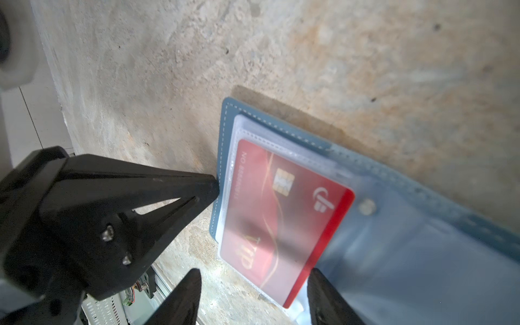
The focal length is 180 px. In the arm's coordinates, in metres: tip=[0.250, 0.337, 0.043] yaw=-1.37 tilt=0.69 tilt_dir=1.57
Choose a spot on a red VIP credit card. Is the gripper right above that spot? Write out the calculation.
Red VIP credit card: at (288, 207)
Where the gripper would land: (265, 261)
Gap right in the picture ~ 0.011 m
Gap up in the picture ~ 0.036 m
Picture right, in the arm's axes = (cos(yaw), sin(yaw)) = (cos(-1.37), sin(-1.37)) = (0.199, -0.980)
Picture up, in the arm's axes = (-sin(yaw), cos(yaw)) = (0.980, 0.199)
Move = gap right * picture right + gap up * picture up = 0.011 * (0.199, -0.980) + 0.036 * (0.980, 0.199) = (0.037, -0.004) m
Goal = tip + move = (0.250, 0.337) + (0.037, -0.004) = (0.287, 0.333) m
Distance to move = sqrt(0.037**2 + (-0.004)**2) = 0.037 m
Lined up (within 0.02 m)? 0.037 >= 0.02, so no
